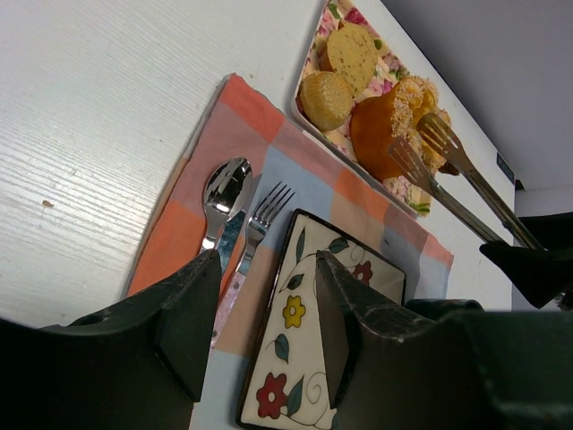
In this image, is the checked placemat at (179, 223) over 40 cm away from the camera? No
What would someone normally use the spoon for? It is normally used for scooping up and eating food such as soup or cereal.
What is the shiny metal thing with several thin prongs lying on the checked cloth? It is a fork.
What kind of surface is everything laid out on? A pale, whitish tabletop
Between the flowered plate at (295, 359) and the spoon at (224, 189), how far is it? 18.4 cm
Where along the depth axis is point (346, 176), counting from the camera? 44.0 cm
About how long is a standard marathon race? About 42 kilometres
